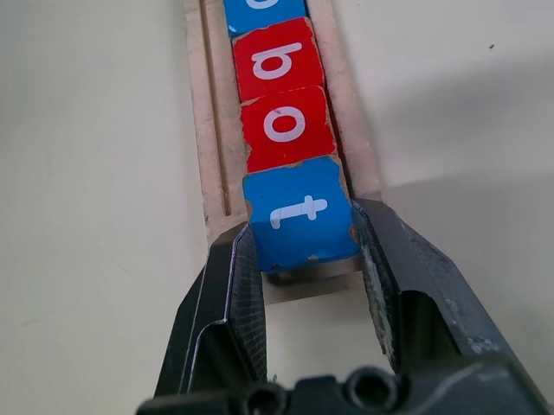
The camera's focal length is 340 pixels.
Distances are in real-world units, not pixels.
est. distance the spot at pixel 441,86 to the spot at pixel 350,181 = 49 millimeters
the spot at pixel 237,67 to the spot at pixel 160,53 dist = 38 millimeters
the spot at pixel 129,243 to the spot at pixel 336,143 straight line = 78 millimeters
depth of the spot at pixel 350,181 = 112 millimeters
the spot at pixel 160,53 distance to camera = 135 millimeters
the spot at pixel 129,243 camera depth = 116 millimeters
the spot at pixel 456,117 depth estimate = 115 millimeters
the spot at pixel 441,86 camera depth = 119 millimeters
